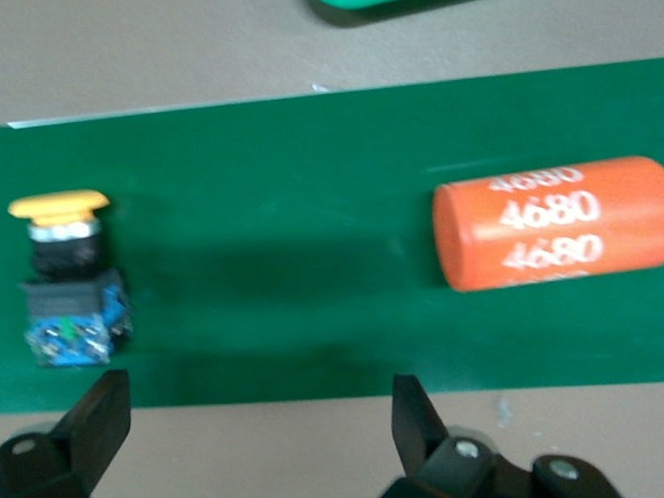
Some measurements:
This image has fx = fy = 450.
Would the orange cylinder at (551, 224) have to move rightward in the picture to reach its centre?
No
Pushing the yellow-capped button at (56, 208) away from the orange cylinder at (551, 224): left or right, camera view?
Left
To blur out the yellow-capped button at (56, 208) for privacy, which half of the image can stay sharp, left or right?
Right
